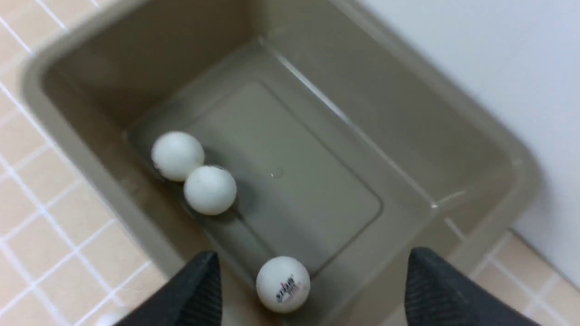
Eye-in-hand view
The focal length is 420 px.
<question>Depth reading at point (20, 220)?
1. 349 mm 2. 1454 mm 3. 712 mm</question>
<answer>1</answer>
<question>What is the true 3D distance from point (150, 93) to point (20, 220)?
1. 416 mm 2. 695 mm 3. 249 mm 4. 149 mm</question>
<answer>4</answer>
<question>Give the depth of point (256, 146) relative to the camera.
1. 182 mm 2. 376 mm 3. 88 mm 4. 776 mm</question>
<answer>2</answer>
<question>Check whether the distance from the camera to point (150, 93) exceeds 900 mm.
1. Yes 2. No</question>
<answer>2</answer>
